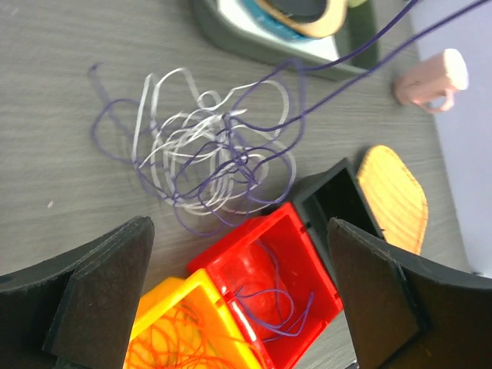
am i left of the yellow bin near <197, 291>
nope
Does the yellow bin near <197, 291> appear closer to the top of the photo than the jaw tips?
nope
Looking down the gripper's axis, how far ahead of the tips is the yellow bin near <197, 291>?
18 mm
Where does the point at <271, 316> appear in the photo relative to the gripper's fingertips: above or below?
below
